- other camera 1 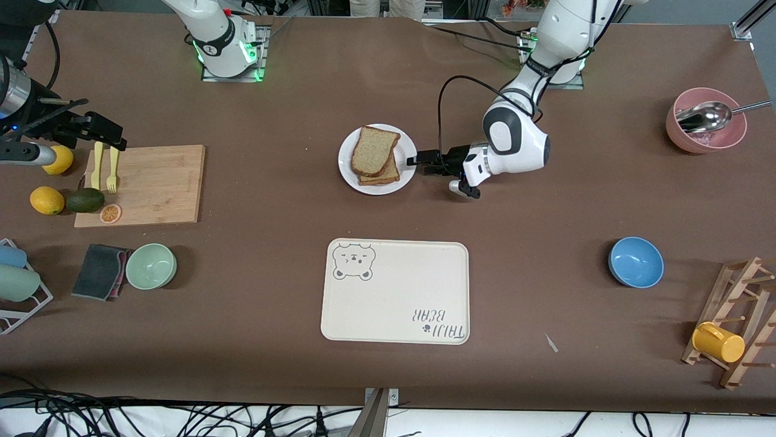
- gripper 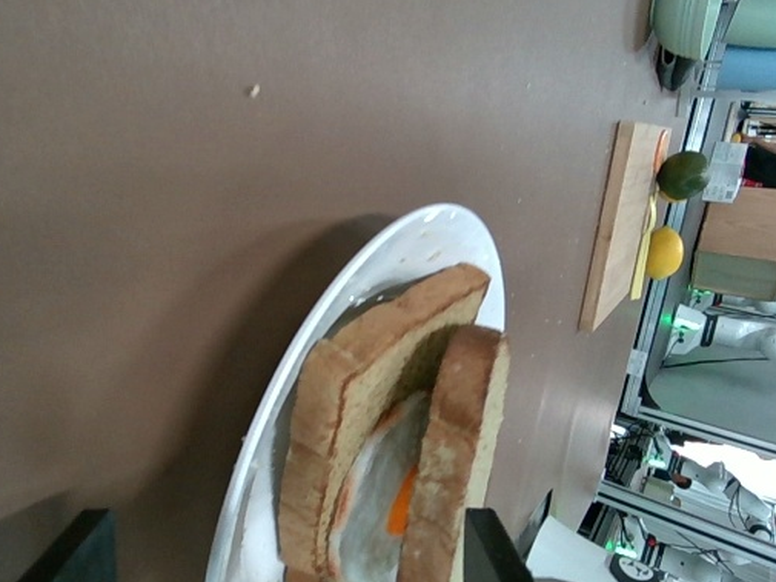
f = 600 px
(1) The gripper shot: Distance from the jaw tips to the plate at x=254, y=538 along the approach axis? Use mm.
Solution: 49
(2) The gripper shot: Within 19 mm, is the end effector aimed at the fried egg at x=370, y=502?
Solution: no
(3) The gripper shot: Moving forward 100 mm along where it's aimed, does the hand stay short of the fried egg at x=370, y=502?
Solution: no
